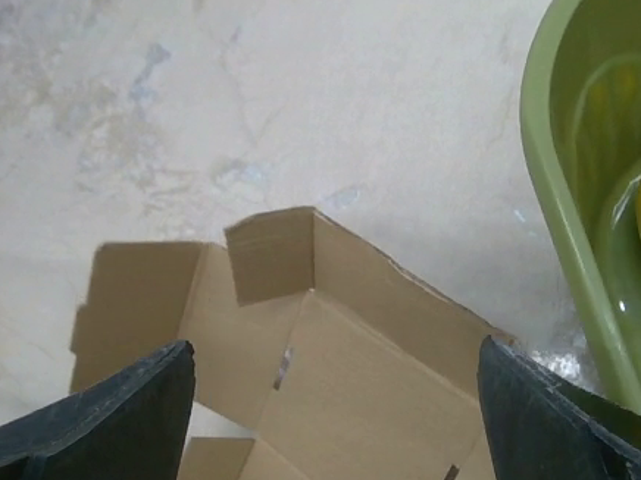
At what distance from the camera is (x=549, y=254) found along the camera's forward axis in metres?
0.318

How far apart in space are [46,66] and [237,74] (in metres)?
0.241

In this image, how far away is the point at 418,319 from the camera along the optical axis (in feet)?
0.838

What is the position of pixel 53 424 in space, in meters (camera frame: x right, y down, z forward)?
(-0.042, 0.029, 0.089)

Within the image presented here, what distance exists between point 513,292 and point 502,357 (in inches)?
8.09

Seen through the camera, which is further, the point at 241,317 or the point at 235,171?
the point at 235,171

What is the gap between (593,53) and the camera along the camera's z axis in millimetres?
196

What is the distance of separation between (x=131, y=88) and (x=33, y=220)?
5.77 inches

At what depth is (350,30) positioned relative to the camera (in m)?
0.435

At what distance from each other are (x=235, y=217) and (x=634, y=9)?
11.33 inches

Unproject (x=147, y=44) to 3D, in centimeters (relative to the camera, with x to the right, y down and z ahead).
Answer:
(-15.3, -17.3, 53.1)

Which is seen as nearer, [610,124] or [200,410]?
[610,124]

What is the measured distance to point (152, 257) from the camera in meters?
0.298

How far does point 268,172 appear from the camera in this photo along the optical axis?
0.424m

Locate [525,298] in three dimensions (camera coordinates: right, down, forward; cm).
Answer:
(11.4, 3.3, 31.6)

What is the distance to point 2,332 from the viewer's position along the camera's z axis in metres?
0.493

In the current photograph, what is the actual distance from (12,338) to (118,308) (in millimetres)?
249

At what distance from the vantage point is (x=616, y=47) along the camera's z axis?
8.09 inches

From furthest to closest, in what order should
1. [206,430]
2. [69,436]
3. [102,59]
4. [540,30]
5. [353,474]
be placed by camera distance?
[102,59]
[206,430]
[353,474]
[540,30]
[69,436]

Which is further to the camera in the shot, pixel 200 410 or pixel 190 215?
pixel 190 215

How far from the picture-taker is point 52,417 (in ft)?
0.304

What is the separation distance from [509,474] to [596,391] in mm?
198

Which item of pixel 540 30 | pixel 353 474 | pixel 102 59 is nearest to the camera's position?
pixel 540 30
